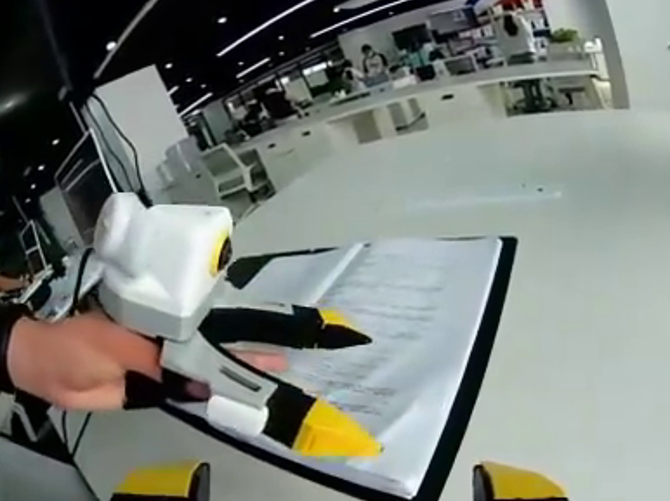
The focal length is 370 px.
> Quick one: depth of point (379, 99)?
2.78 meters.
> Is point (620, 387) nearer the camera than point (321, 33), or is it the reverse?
Point (620, 387).
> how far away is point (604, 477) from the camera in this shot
0.14 meters.
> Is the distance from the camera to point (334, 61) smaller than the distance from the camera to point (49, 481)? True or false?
False.
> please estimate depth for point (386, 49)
5.22 meters.
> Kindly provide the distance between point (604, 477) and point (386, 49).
6.14 meters.
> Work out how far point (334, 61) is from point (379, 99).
3.20 meters.
